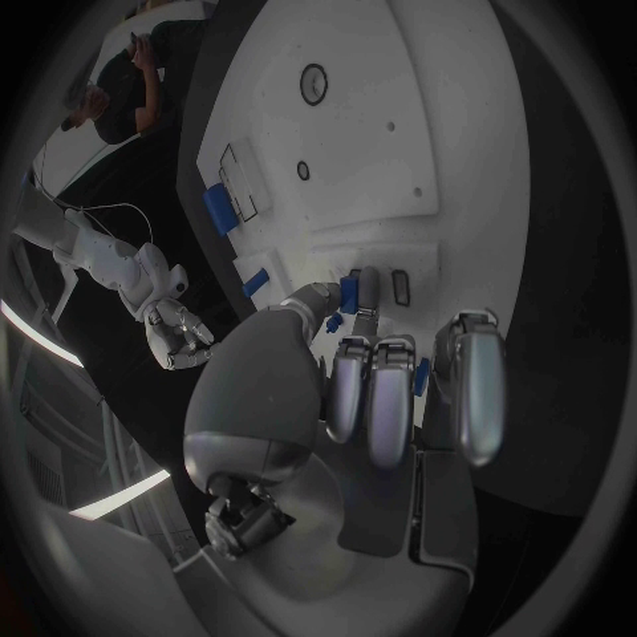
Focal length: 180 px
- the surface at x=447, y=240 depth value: 8.5 cm
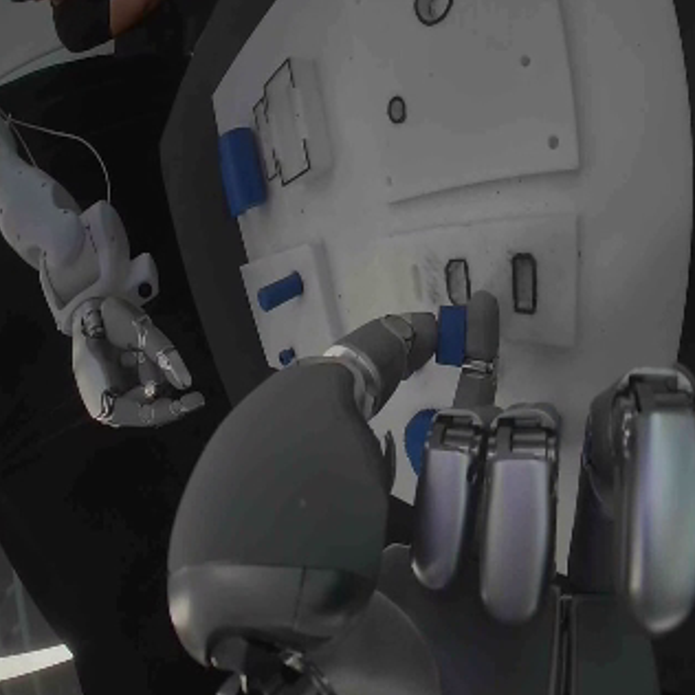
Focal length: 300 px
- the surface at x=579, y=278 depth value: 10.8 cm
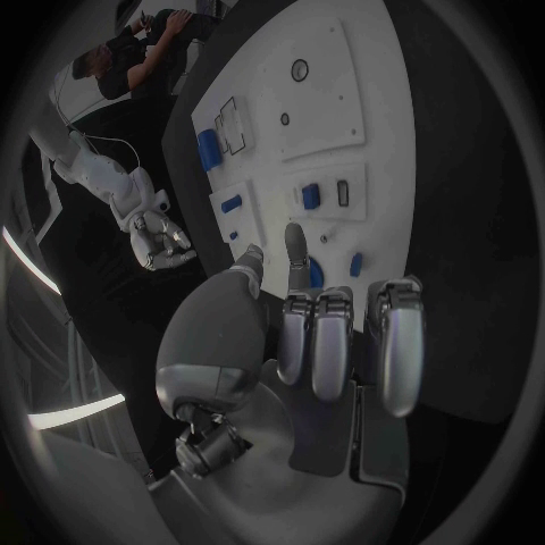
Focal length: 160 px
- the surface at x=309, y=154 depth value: 16.1 cm
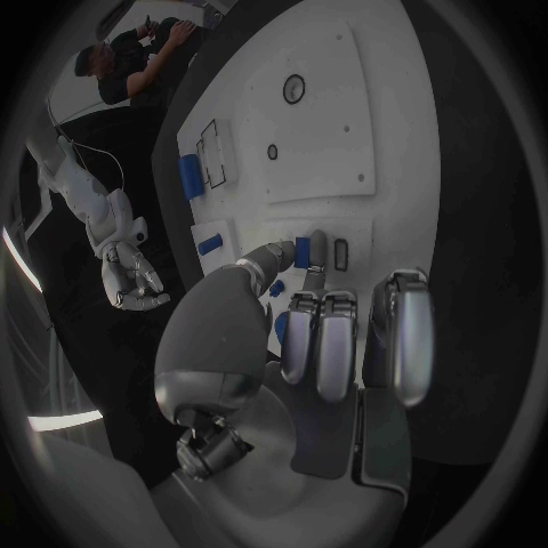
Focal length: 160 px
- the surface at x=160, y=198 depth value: 47.4 cm
